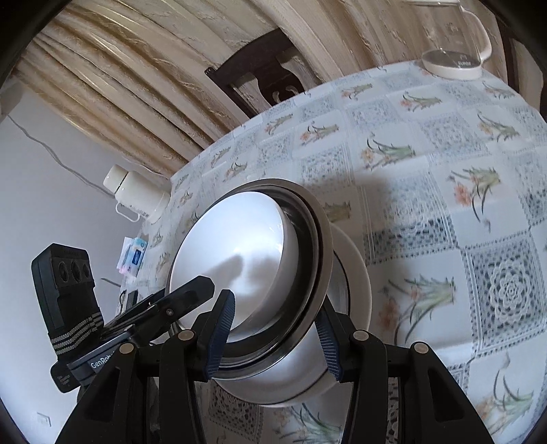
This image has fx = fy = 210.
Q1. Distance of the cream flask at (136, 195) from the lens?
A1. 56.8 centimeters.

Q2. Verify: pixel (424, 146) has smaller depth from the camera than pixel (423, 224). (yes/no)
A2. No.

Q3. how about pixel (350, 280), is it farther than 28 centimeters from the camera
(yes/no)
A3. No.

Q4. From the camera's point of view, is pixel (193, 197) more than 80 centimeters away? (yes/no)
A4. No.

